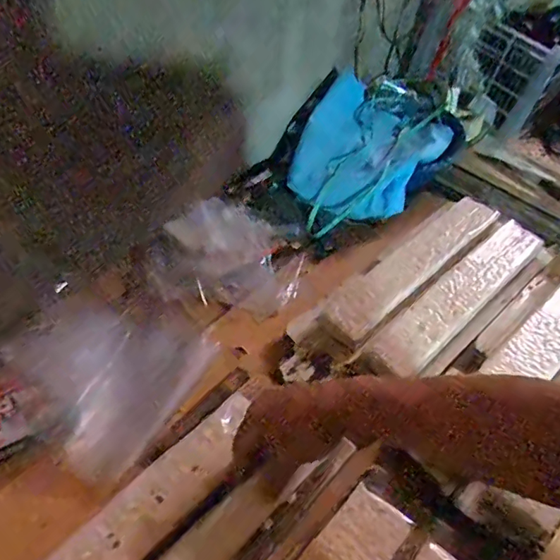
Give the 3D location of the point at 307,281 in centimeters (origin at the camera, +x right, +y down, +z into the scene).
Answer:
(4.4, 0.2, 78.4)

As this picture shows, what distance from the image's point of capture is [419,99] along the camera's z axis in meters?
1.00

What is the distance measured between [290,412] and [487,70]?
2.554ft

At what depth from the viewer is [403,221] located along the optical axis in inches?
33.74

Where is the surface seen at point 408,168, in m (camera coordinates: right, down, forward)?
(0.221, -0.192, 0.864)

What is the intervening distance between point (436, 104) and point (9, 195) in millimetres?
779

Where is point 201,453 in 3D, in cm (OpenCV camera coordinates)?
(-8.4, 18.5, 53.4)

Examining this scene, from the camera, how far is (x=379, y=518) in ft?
1.63

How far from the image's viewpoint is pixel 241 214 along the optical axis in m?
0.83

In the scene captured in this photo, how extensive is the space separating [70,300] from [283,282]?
0.31 metres

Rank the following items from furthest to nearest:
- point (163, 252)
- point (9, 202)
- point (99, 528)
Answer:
point (163, 252) > point (9, 202) > point (99, 528)

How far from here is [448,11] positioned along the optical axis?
3.007 feet

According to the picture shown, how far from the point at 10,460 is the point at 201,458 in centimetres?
22.2

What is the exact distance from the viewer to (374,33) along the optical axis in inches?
37.01

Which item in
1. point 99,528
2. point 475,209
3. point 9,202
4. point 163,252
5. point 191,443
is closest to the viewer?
point 99,528

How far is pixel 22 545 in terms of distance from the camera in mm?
513

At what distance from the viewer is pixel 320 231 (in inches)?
33.16

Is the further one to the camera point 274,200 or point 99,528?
point 274,200

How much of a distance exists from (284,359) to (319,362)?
0.05 m

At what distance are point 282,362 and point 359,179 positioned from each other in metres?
0.37

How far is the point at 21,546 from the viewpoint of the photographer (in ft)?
1.68

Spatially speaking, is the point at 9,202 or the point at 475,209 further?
the point at 475,209

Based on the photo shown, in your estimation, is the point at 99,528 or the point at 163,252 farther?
the point at 163,252
